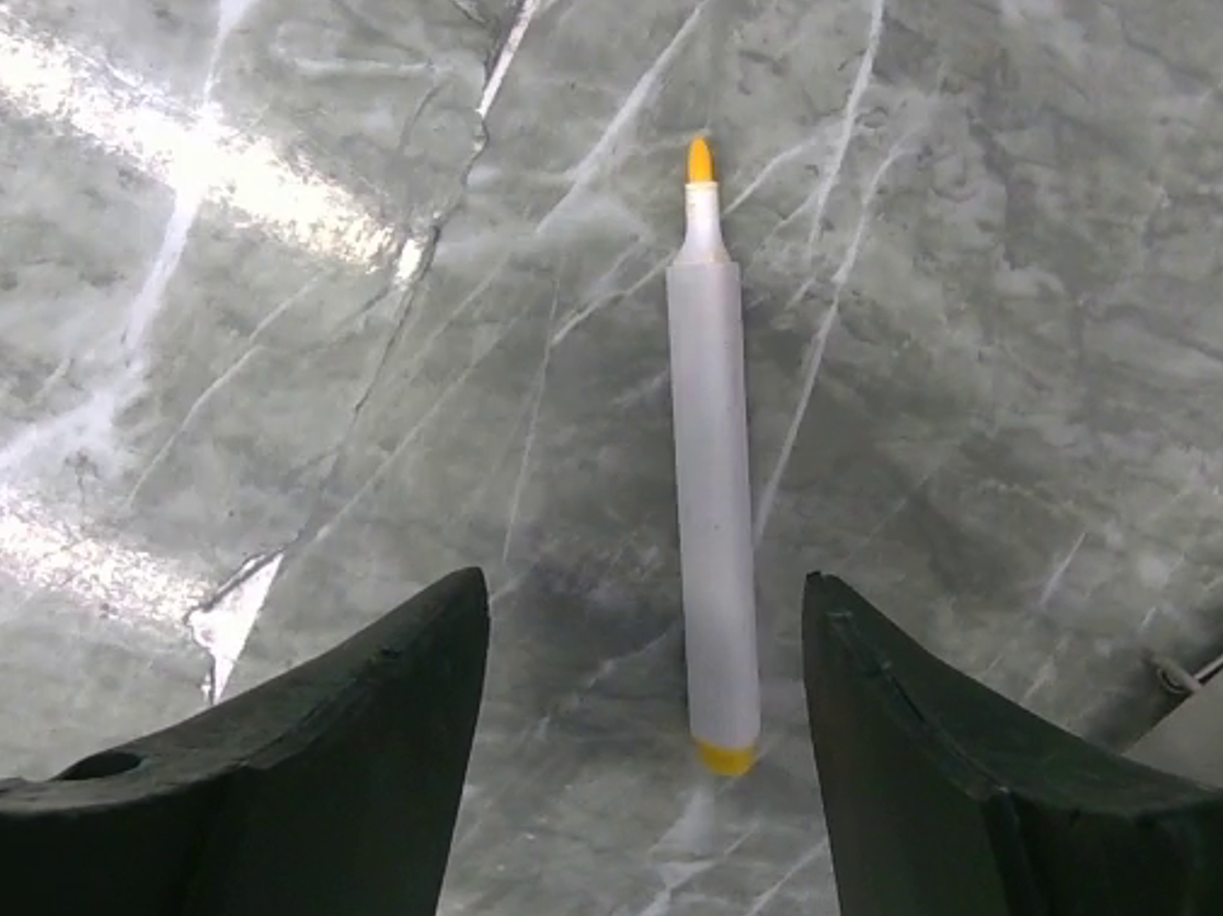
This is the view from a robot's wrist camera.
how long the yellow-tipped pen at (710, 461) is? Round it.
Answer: Physically, the yellow-tipped pen at (710, 461) is about 0.12 meters in length.
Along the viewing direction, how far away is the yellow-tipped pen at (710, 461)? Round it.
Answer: The photo places the yellow-tipped pen at (710, 461) at a depth of 0.17 meters.
